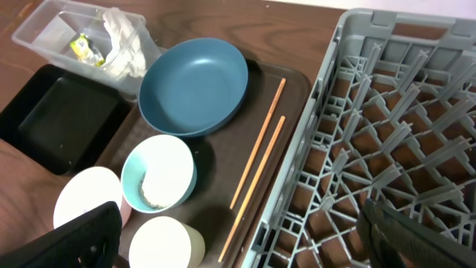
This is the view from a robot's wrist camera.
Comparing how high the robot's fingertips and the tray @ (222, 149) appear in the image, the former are lower.
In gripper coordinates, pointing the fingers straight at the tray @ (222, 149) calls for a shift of 2.5 cm left and 12.2 cm down.
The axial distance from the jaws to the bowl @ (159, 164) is 27.6 cm.
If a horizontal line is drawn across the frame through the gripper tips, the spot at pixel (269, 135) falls above it.
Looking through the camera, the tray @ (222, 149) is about 40.5 cm away.
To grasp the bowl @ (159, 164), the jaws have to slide left.
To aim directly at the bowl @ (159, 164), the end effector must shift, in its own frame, down.
